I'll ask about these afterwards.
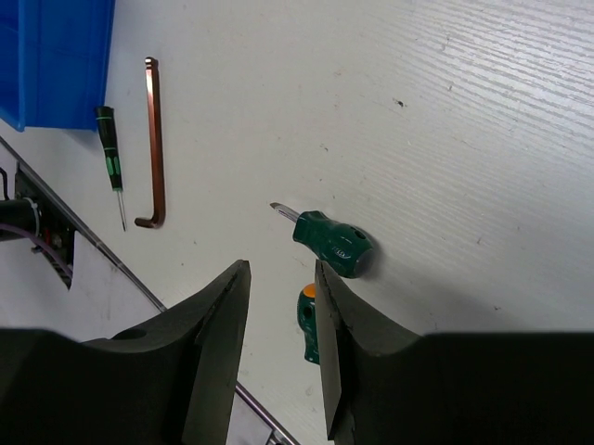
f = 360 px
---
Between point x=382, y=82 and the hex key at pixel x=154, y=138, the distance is 0.247 metres.
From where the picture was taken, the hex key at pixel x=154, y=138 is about 0.375 metres away.
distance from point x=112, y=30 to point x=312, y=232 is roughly 0.348 metres
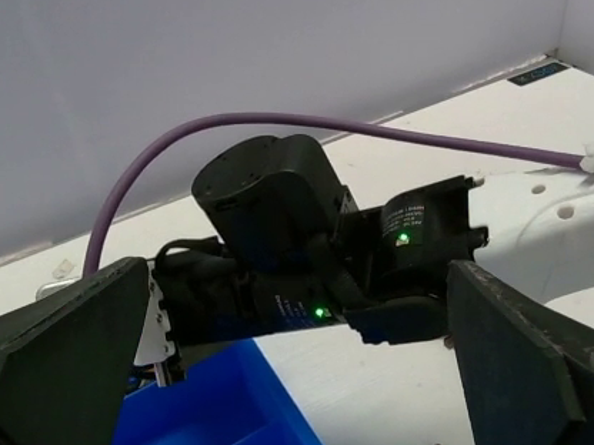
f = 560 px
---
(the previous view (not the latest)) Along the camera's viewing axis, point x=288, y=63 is 0.275 metres out.
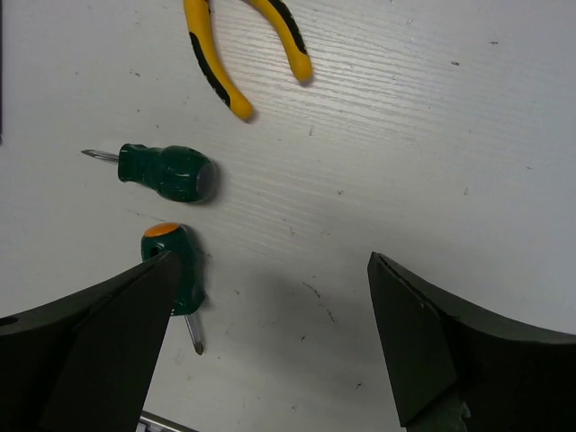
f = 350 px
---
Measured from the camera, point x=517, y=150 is 0.200 metres away.
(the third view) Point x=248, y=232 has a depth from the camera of 0.235 metres.
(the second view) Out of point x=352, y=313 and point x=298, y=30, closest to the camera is point x=352, y=313.
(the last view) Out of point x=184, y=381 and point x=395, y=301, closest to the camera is point x=395, y=301.
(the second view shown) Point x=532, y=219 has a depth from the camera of 0.266 metres.
